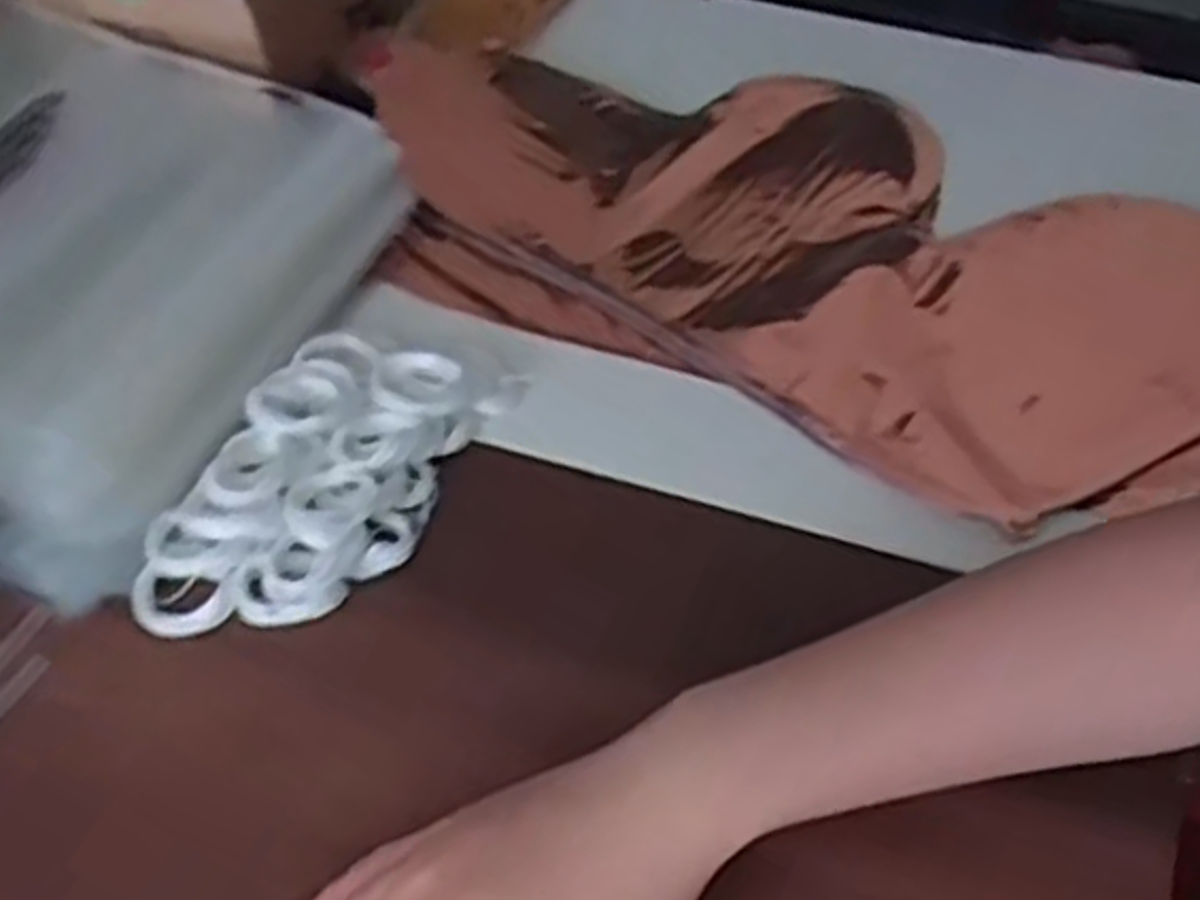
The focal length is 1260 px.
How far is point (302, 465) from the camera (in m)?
0.437
